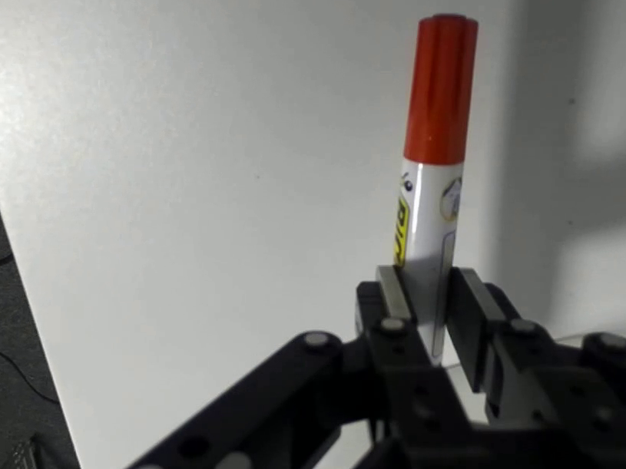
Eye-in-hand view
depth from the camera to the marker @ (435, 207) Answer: 15.3 cm
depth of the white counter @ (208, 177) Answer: 21.2 cm
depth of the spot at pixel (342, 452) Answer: 27.5 cm
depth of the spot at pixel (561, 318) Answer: 21.9 cm
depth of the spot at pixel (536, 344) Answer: 12.4 cm
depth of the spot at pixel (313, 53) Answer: 18.5 cm
